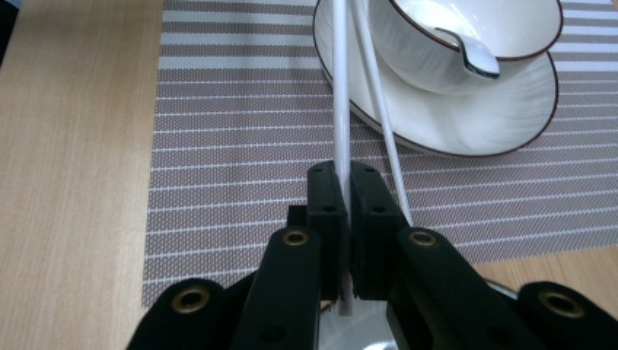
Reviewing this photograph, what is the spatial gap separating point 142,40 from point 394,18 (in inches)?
6.80

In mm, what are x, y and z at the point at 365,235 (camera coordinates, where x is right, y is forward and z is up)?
(13, 74, -14)

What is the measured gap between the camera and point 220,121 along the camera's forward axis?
206 mm

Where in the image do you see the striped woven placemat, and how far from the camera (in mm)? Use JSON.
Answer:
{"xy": [233, 146], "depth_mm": 200}

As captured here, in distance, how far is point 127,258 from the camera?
0.165 m

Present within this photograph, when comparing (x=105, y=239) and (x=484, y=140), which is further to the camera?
(x=484, y=140)

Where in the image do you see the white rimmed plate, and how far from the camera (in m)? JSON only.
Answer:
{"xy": [472, 115], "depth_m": 0.232}

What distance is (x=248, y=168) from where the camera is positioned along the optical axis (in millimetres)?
196

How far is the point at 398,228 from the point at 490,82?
0.153 m

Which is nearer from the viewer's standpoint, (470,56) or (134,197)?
(470,56)

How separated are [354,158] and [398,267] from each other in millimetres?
146

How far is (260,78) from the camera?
0.225 meters

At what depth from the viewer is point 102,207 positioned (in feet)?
0.569

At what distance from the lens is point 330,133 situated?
21.5cm

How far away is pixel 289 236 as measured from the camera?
0.234 feet

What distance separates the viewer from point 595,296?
0.198 metres

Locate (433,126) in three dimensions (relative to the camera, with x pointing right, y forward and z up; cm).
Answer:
(8.8, 22.2, 3.4)

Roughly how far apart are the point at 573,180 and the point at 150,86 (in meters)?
0.308

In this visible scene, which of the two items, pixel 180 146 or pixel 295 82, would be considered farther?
pixel 295 82
